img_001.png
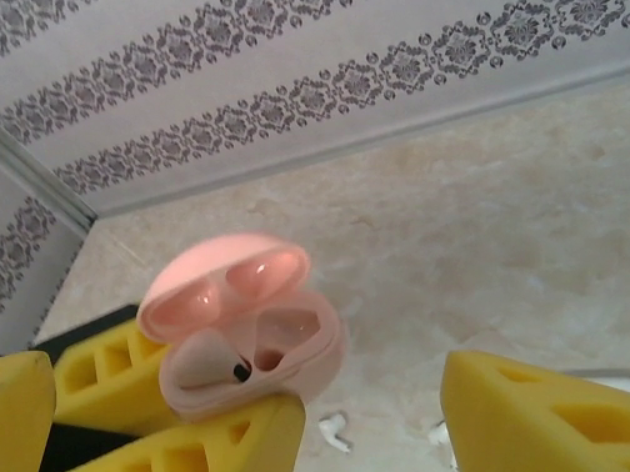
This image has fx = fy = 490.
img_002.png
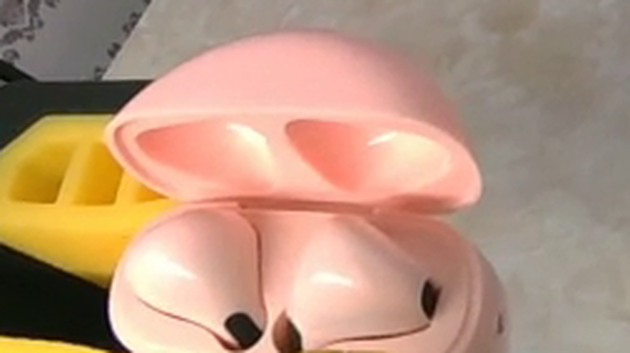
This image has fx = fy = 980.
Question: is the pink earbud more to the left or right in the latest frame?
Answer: left

